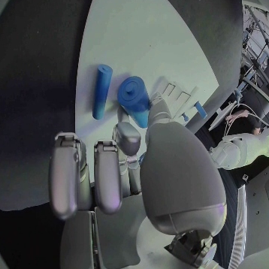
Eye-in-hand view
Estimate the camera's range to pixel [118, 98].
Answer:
11.5 centimetres
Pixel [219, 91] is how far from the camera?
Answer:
31.6 centimetres
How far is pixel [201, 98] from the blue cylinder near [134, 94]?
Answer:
25.7 centimetres
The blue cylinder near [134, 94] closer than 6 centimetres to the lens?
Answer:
no
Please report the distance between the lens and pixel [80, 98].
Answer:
10.2 centimetres
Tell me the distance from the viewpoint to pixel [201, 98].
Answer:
25.7 centimetres
